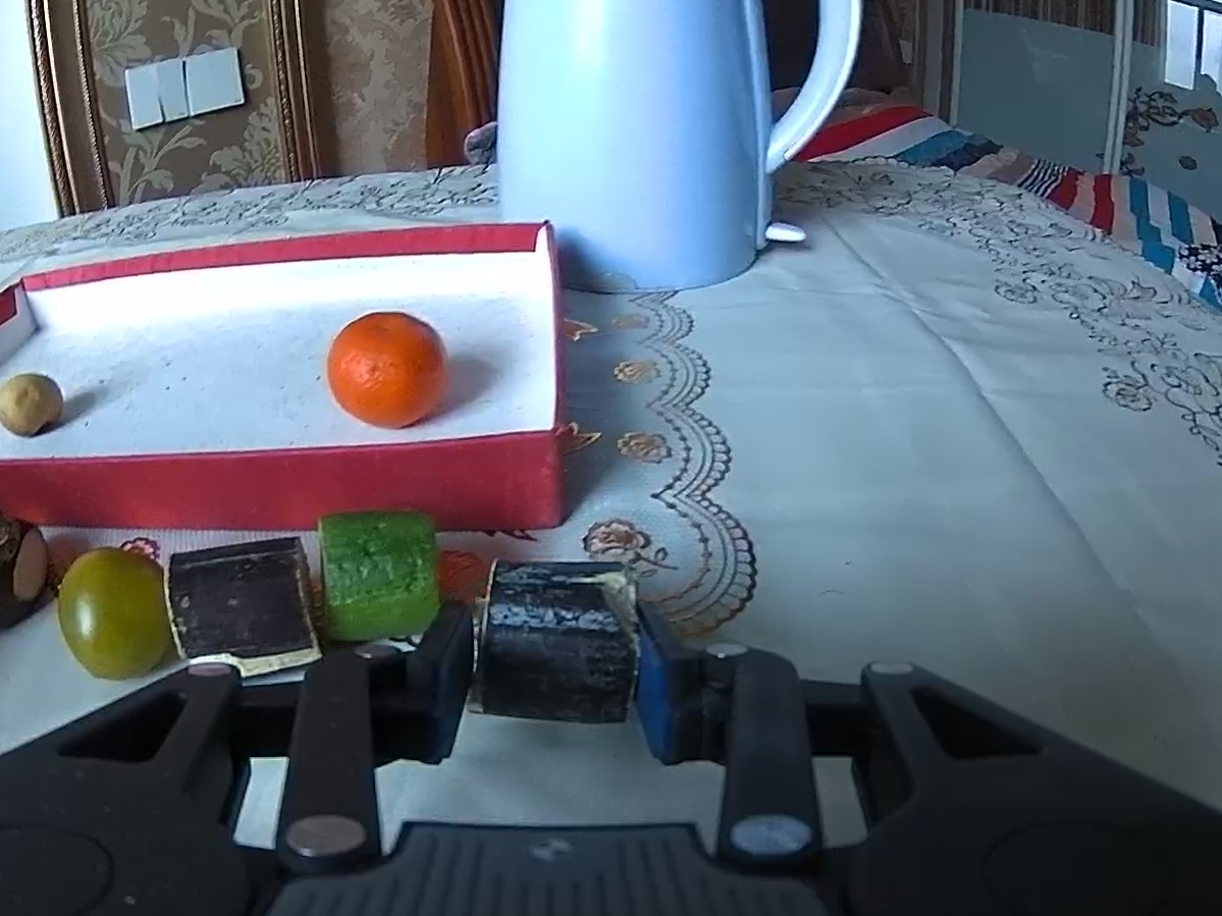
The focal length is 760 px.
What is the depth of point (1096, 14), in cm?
221.0
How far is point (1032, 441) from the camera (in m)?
0.245
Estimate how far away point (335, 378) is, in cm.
25.5
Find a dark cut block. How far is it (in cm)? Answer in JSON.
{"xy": [558, 645], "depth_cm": 12.4}
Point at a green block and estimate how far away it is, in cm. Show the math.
Location: (381, 590)
Edge pixels: (324, 579), (435, 572)
Apparent size = √((435 - 324)² + (579 - 572)²) = 111 px
Real size ≈ 2.6 cm
Depth = focal length · real size / apparent size = 760 · 2.6 / 111 = 17.8 cm
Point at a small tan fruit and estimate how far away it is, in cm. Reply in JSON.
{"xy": [24, 401], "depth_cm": 26.4}
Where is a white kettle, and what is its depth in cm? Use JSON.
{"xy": [636, 135], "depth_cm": 35.0}
